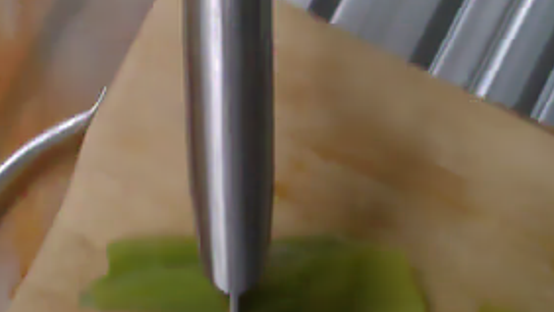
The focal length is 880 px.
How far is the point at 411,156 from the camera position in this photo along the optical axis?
9.25 inches

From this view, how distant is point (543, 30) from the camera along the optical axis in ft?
1.028

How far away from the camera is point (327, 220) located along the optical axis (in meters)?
0.231

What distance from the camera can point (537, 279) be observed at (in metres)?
0.233

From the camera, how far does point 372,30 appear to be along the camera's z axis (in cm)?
31.2

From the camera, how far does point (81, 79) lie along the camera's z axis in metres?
0.296

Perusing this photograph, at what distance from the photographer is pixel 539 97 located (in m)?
0.312

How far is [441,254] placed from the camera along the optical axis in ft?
0.762

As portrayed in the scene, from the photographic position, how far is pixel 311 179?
23.3cm

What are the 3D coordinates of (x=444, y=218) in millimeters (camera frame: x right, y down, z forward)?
(44, 16, 233)

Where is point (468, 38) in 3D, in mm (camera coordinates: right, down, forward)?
(67, -41, 313)

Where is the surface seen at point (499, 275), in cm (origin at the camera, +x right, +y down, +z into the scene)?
(5.8, 3.1, 23.3)
